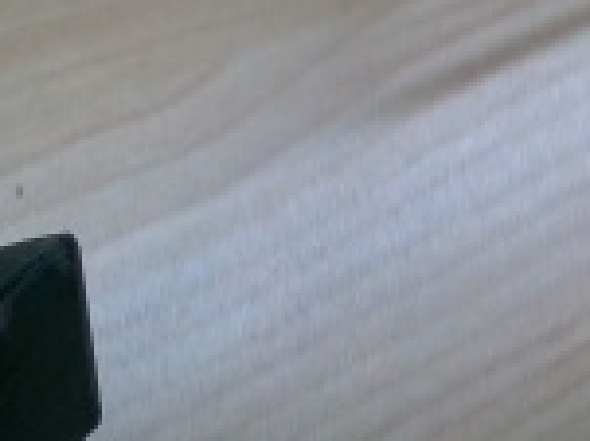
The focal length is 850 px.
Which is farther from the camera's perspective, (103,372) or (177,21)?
(177,21)

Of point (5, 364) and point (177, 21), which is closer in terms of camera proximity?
point (5, 364)

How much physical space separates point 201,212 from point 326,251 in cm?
2.1

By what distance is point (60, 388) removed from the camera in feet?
0.274

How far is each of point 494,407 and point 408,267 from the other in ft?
0.081

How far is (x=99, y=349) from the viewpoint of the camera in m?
0.127

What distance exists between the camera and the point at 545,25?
0.486ft

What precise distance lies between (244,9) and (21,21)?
0.038m

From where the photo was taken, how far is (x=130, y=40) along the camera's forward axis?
0.150m

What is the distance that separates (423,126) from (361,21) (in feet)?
0.079

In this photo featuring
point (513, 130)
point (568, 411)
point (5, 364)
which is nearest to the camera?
point (5, 364)

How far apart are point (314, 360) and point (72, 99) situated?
0.197ft

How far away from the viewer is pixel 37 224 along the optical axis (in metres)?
0.136

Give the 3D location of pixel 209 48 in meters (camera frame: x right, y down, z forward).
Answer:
(-0.014, -0.030, 0.149)

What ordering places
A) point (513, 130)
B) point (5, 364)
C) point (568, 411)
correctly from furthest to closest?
point (513, 130) > point (568, 411) > point (5, 364)

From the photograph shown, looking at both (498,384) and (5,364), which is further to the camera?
(498,384)

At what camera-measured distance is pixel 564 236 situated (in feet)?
0.428

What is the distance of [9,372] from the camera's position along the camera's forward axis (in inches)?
3.00

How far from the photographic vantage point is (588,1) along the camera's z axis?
15.0 cm

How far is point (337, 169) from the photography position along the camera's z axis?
0.138 metres

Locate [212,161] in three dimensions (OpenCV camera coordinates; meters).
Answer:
(-0.013, -0.009, 0.140)

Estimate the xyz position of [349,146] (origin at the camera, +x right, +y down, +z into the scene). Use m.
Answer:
(0.009, -0.012, 0.139)
